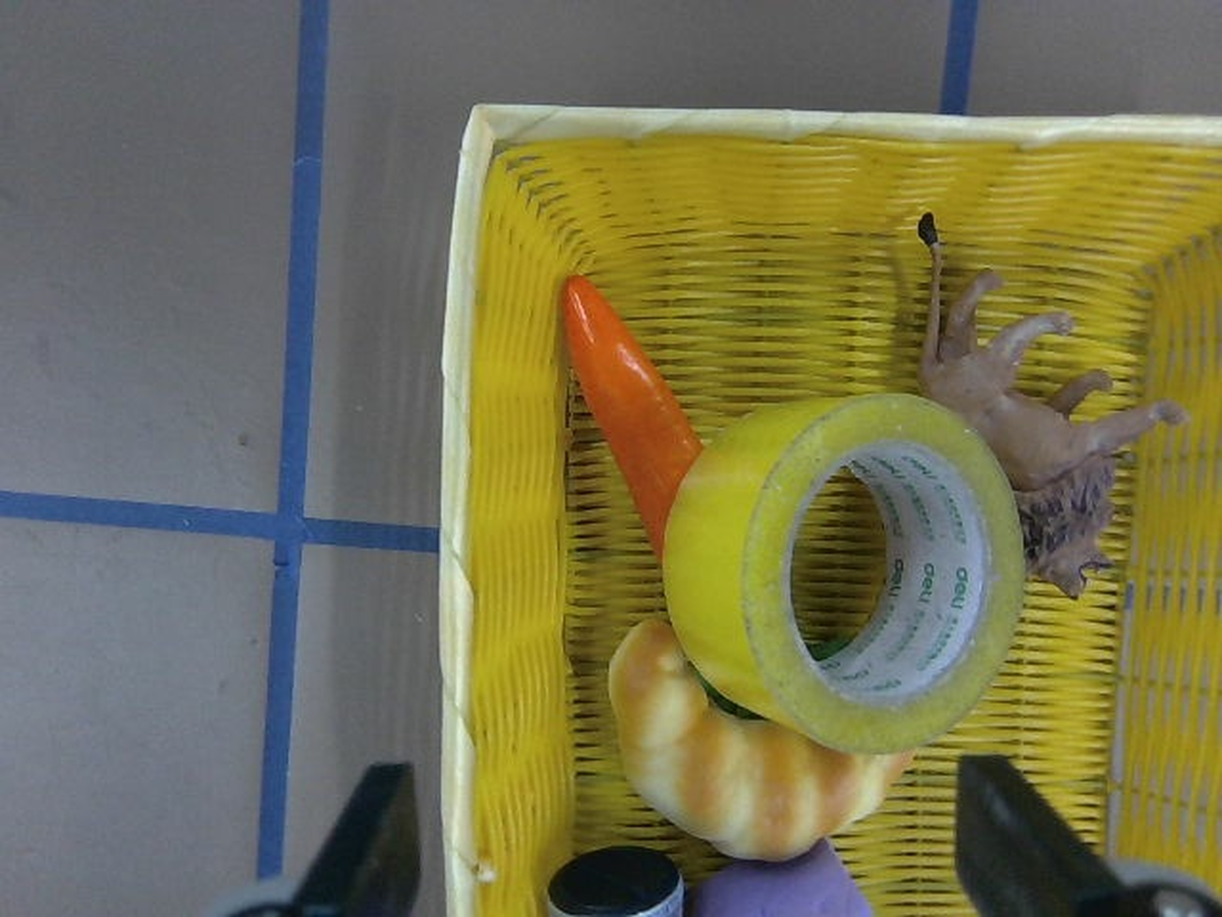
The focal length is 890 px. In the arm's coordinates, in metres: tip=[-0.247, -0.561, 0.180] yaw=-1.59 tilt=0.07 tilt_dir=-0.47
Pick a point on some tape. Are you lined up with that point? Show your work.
Tape: pixel (930, 648)
Going straight down, the gripper lands at: (633, 588)
Error right in the image ≈ 0.096 m
Error up in the image ≈ -0.013 m
Image right, in the arm's axes = (cos(yaw), sin(yaw)) = (cos(-1.59), sin(-1.59)) = (-0.019, -1.000)
Image up, in the arm's axes = (-sin(yaw), cos(yaw)) = (1.000, -0.019)
Move = error right × image right + error up × image up = 0.096 × (-0.019, -1.000) + (-0.013) × (1.000, -0.019) = (-0.015, -0.096) m
New position = tip + move = (-0.247, -0.561) + (-0.015, -0.096) = (-0.262, -0.657) m
Distance to move = √((-0.015)² + (-0.096)²) = 0.097 m
Lined up (within 0.02 m)? 0.097 ≥ 0.02, so no
